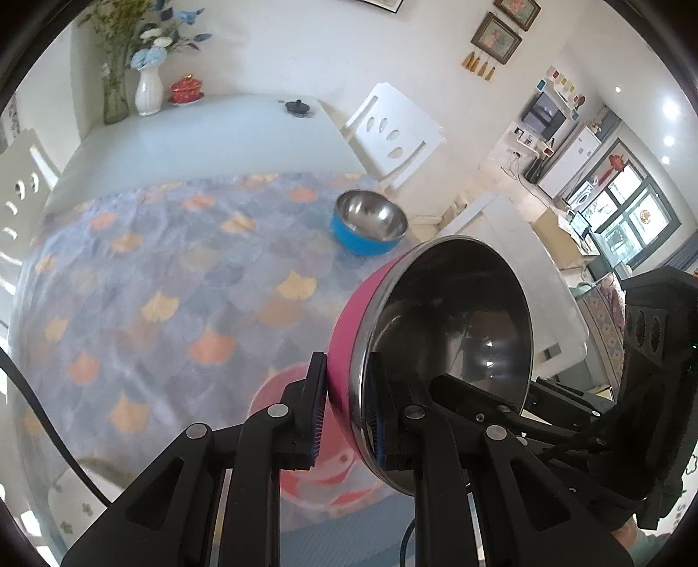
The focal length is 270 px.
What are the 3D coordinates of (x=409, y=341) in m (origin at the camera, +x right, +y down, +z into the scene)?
(0.040, 0.031, 0.163)

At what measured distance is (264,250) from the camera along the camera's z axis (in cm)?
37.8

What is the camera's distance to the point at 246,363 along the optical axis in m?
0.29

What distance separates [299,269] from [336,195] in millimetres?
197

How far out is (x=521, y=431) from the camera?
0.09 meters

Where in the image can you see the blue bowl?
[370, 228]

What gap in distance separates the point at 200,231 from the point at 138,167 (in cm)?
26.5

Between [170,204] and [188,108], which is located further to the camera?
[188,108]

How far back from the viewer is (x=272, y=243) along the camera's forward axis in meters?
0.39

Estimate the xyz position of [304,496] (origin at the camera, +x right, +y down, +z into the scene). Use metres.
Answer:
(-0.046, 0.226, 0.228)

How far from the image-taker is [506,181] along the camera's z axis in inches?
127.16

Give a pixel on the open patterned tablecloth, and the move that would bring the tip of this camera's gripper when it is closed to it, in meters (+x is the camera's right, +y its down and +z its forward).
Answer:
[175, 279], offset (-0.230, -0.050, 0.177)

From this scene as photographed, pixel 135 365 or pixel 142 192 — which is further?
pixel 142 192

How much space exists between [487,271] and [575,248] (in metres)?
3.12

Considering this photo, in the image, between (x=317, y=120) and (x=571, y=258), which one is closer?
(x=317, y=120)

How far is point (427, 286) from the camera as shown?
0.505ft

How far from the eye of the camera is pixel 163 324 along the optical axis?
0.899 feet

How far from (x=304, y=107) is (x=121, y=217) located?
0.61 meters

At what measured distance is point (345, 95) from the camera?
79.1 cm
